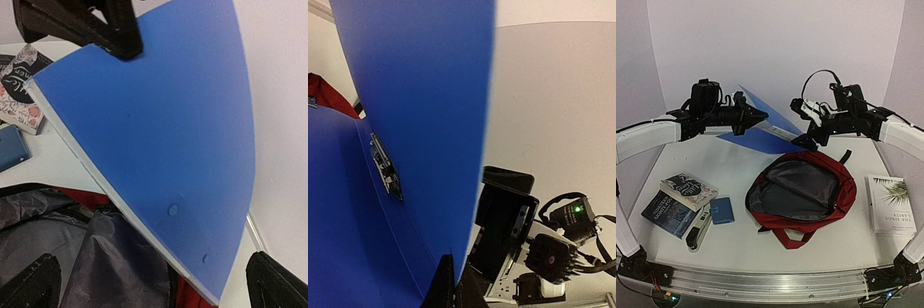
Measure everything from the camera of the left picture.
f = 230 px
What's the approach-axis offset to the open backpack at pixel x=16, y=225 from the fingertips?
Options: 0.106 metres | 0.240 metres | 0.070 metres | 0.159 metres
0.159 metres
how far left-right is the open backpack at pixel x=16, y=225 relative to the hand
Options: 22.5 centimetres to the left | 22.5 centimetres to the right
22.5 centimetres to the left
